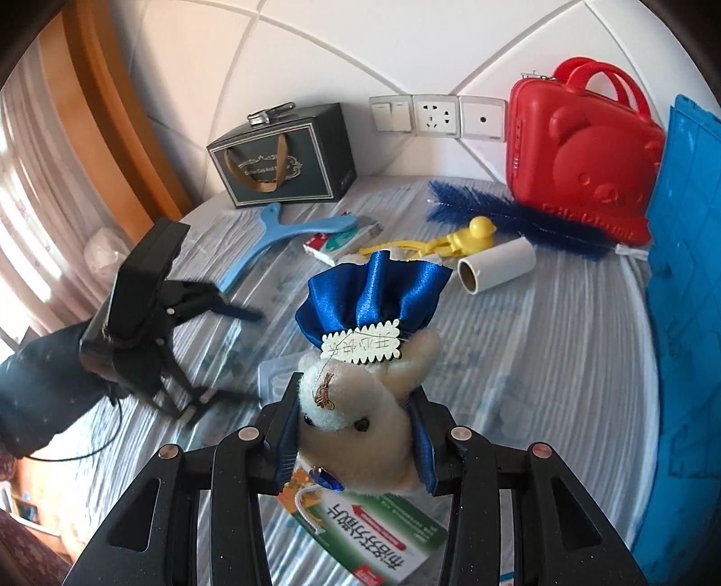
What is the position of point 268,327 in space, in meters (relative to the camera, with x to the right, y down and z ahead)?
(-0.112, 0.027, 0.347)

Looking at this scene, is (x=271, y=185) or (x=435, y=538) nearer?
(x=435, y=538)

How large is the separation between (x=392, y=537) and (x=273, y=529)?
11.6cm

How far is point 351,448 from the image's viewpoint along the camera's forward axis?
0.08 meters

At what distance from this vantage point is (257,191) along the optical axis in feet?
1.73

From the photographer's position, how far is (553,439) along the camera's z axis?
0.19m

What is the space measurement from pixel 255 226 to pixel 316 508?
1.609 ft

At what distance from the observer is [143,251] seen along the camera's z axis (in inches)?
5.17

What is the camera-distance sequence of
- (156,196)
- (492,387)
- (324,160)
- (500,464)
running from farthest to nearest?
1. (156,196)
2. (324,160)
3. (492,387)
4. (500,464)

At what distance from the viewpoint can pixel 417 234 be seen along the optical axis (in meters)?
0.40

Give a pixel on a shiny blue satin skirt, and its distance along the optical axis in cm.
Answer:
(368,298), 10.6 cm

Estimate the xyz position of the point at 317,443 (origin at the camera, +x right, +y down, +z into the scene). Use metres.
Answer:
(-0.013, 0.046, 0.086)

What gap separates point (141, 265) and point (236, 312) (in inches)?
5.64

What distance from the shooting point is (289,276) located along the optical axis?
40.0 cm

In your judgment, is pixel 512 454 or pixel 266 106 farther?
pixel 266 106

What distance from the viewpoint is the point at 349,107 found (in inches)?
17.07

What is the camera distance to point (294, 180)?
1.584ft

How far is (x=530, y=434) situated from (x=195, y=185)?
0.97 meters
